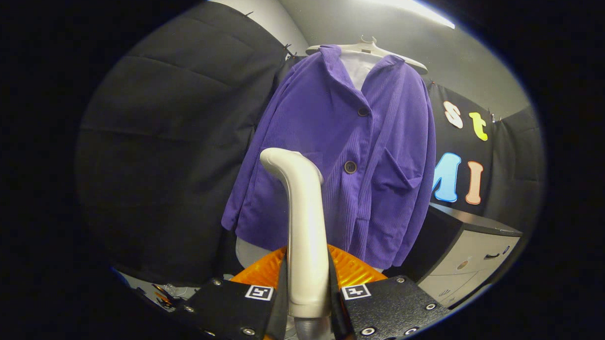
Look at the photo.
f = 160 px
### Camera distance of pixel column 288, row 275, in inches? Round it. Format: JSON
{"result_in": 4}

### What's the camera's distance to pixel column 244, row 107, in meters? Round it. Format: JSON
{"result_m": 0.80}

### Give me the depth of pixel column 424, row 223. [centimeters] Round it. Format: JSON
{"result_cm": 33}

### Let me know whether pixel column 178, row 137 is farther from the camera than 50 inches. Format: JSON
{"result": false}

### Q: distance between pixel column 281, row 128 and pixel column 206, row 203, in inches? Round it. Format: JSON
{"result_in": 27}

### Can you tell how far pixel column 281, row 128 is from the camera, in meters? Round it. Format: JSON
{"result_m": 0.31}

